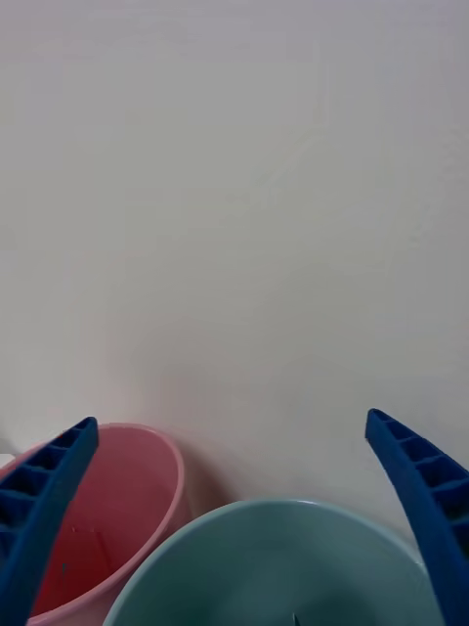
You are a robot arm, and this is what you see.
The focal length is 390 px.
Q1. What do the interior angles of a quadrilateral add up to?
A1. The interior angles of a quadrilateral add up to 360 degrees.

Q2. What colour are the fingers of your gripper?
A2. My gripper fingers are blue.

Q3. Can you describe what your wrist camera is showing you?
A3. I see two open, rounded containers side by side at the bottom of the view, a pink one on the left and a pale blue-green one to its right. My two blue gripper fingers reach in from the left and right edges. A plain pale surface fills the rest of the view.

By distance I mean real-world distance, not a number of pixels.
Q4. Any idea how far pixel (52, 91) is from pixel (72, 101)? Reply in plain English.
A4. They're about 2.4 cm apart.

Q5. Which one is closer to the lens, pixel (289, 231) or pixel (444, 210), in this image? Reply in plain English.
A5. The closer one is pixel (444, 210).

Q6. From the camera, how far is the light blue bin seen at (273, 563)? Reply in plain English.
A6. It's 24.5 cm away.

Q7. In the actual world, the light blue bin seen at (273, 563) is how far from pixel (240, 588)? Reply in plain English.
A7. 2.8 cm

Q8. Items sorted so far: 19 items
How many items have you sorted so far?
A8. 19 items.

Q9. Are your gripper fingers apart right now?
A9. Yes, they're apart.

